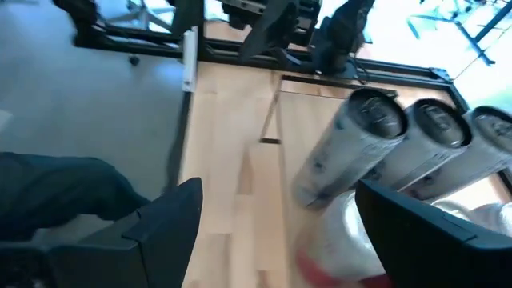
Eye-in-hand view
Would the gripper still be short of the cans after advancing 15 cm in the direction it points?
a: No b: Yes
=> a: No
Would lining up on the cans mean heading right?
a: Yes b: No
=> a: Yes
